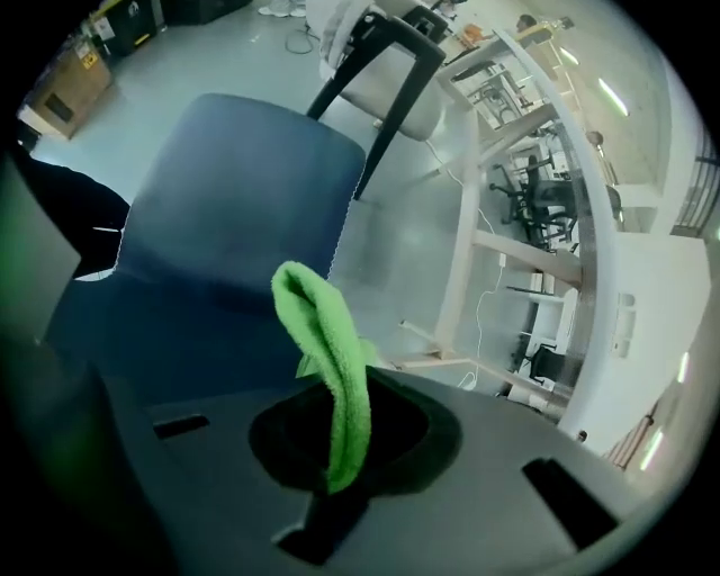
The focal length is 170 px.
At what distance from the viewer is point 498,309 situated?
1.487 m

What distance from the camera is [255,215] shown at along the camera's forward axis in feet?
0.727

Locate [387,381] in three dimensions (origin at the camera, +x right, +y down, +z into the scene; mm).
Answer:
(15, 51, 82)

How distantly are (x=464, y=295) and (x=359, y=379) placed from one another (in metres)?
0.429

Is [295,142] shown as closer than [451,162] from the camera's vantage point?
Yes

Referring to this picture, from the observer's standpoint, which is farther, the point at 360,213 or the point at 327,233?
the point at 360,213

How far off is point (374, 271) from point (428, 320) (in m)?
0.472

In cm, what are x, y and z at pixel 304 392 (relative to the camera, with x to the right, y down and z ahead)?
(-2.6, 5.1, 7.1)

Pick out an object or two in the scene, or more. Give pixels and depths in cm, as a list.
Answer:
- green terry cloth (326, 338): 8.9 cm

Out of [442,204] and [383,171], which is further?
[442,204]

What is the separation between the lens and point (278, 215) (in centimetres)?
23.6

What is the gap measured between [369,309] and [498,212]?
5.330 ft

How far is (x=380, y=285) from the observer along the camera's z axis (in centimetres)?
81.2

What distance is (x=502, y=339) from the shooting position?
161.2cm

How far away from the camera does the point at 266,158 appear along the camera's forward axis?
0.701 ft

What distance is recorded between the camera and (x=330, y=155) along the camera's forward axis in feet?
0.848

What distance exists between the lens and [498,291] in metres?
1.446

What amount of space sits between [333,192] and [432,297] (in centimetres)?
87.8
